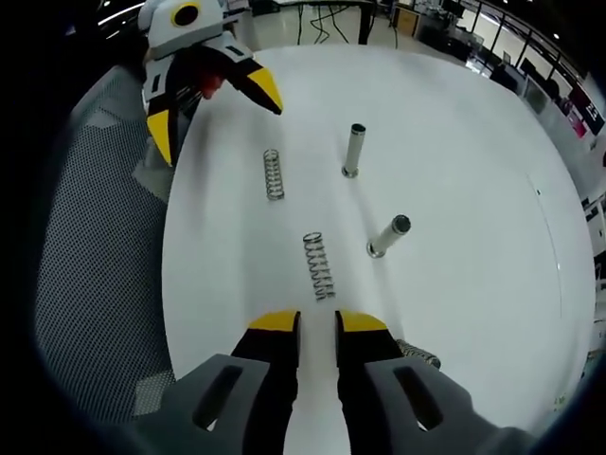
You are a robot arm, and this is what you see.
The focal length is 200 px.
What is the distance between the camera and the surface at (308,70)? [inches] I'd say 11.3 in.
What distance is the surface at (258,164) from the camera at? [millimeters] The surface at (258,164) sits about 201 mm away.
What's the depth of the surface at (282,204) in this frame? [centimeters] Roughly 18.1 cm from the viewpoint.
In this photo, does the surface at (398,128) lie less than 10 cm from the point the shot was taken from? No
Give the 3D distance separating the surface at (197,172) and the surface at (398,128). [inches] About 10.0 in.
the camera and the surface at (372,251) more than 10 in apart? No
